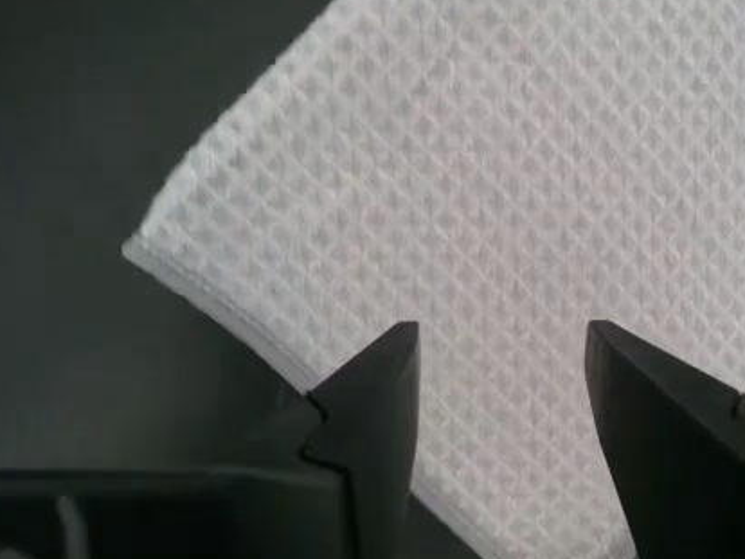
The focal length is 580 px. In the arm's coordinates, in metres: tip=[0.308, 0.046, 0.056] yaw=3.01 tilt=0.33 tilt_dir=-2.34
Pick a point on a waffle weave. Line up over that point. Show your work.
Waffle weave: at (592, 153)
Spot straight below the gripper: (445, 298)
Gap right in the image ≈ 0.045 m
Gap up in the image ≈ 0.042 m
Image right, in the arm's axes = (cos(yaw), sin(yaw)) = (cos(3.01), sin(3.01)) = (-0.991, 0.131)
Image up, in the arm's axes = (-sin(yaw), cos(yaw)) = (-0.131, -0.991)
Move = gap right × image right + gap up × image up = 0.045 × (-0.991, 0.131) + 0.042 × (-0.131, -0.991) = (-0.050, -0.036) m
New position = tip + move = (0.308, 0.046) + (-0.050, -0.036) = (0.258, 0.010) m
Length of the move = √((-0.050)² + (-0.036)²) = 0.062 m
Already lined up (within 0.02 m)? 0.062 ≥ 0.02, so no
